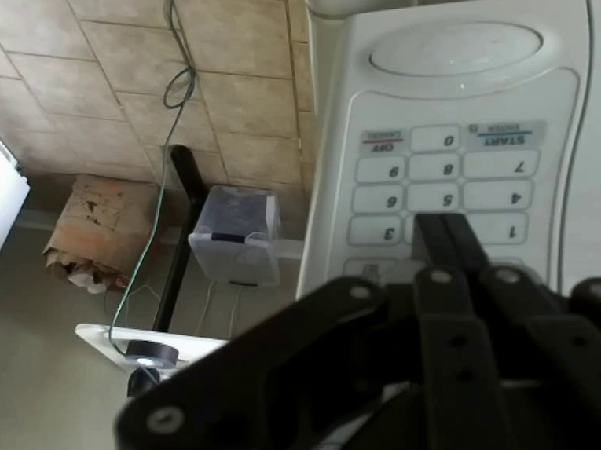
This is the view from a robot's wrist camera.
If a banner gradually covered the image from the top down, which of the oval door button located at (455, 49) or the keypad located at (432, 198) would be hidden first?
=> the oval door button
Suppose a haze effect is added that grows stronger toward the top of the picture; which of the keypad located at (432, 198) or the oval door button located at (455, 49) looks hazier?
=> the oval door button
